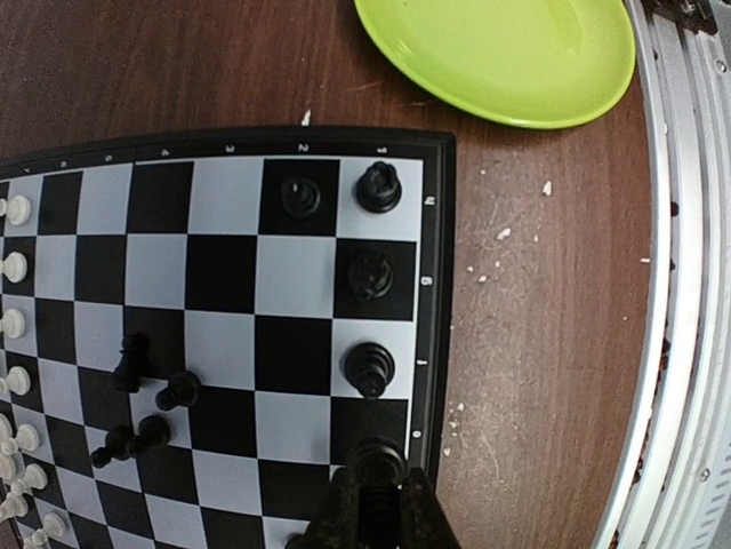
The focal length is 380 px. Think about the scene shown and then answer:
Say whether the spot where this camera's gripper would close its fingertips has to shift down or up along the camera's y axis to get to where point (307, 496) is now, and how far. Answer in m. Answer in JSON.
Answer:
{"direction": "down", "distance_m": 0.040}

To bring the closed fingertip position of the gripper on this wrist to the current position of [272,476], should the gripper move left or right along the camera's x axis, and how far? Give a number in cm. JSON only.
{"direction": "left", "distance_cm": 4.6}

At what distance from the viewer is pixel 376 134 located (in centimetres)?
14.8

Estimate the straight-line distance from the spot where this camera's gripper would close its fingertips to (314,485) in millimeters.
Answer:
72

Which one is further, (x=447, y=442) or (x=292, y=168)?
(x=447, y=442)

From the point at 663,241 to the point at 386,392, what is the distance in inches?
6.56

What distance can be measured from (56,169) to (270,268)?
0.431 feet

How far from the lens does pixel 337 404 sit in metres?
0.15

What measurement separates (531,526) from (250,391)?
0.17 metres

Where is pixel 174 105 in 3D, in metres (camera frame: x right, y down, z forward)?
(-0.101, -0.089, 0.160)

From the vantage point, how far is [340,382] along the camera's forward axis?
15.0 centimetres

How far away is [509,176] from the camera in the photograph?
6.52 inches

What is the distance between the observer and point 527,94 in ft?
0.51

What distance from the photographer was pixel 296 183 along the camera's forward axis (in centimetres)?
14.1

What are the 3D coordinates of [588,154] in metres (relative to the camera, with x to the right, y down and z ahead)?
(0.107, -0.066, 0.167)

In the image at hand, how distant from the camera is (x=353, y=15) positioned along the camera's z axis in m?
0.16

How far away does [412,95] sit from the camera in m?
0.16

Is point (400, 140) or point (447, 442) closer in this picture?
point (400, 140)

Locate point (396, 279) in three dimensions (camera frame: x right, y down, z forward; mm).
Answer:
(8, -2, 149)

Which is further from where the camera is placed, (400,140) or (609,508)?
(609,508)

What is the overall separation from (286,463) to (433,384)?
71 mm

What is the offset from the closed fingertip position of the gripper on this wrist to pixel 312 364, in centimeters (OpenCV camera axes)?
(-2.6, -2.2, 5.6)

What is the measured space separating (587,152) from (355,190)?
0.12 meters

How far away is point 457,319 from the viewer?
0.17 metres

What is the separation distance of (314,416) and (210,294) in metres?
0.07
